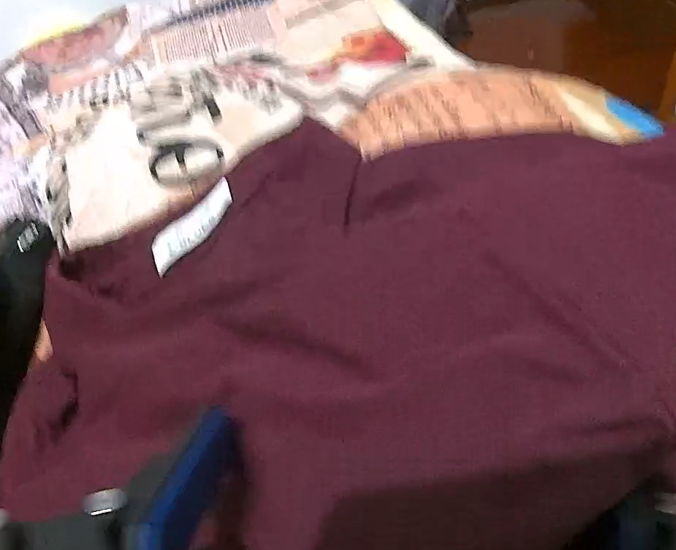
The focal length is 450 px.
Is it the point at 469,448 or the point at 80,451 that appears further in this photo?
the point at 80,451

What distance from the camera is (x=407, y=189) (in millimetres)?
202

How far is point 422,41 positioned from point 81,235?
462 millimetres

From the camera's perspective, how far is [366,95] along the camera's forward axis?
11.04 inches

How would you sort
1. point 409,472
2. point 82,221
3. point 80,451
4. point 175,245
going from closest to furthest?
point 409,472 → point 80,451 → point 175,245 → point 82,221

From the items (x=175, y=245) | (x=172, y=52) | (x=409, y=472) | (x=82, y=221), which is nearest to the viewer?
(x=409, y=472)

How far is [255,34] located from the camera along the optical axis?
53.8cm

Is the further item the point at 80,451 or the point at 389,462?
the point at 80,451

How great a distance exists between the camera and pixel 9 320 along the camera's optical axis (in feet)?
0.834

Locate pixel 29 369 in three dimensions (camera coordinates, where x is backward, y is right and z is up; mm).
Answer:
(-255, -218, -62)

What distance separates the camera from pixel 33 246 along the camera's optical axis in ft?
0.968

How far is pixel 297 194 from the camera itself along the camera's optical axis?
21.3 centimetres

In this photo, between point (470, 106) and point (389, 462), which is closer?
point (389, 462)

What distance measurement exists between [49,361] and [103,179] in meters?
0.145

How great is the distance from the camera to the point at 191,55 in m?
0.517

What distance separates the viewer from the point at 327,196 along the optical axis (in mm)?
207

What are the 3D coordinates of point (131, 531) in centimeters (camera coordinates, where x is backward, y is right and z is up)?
(-6.5, -3.9, -4.5)

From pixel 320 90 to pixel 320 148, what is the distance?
10.0cm

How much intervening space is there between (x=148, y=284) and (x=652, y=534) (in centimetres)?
23.8

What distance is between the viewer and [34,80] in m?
0.490

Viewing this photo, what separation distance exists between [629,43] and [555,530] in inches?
80.04

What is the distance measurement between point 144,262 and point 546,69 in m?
1.496

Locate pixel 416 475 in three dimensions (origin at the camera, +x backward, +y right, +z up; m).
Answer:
(-0.092, 0.017, -0.045)
